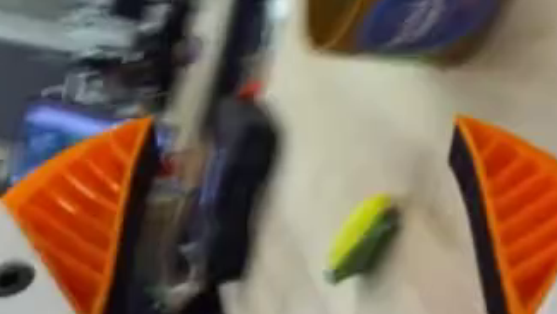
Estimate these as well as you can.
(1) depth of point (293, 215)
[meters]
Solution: Depth: 0.760 m.
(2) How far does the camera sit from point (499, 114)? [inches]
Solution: The camera is 15.0 in from point (499, 114).
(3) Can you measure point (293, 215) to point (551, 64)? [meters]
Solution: 0.455 m
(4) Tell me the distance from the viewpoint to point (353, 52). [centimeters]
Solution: About 40.1 cm from the camera.
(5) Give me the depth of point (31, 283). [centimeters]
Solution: It's roughly 11.6 cm from the lens.
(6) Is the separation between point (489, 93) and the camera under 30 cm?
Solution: nope
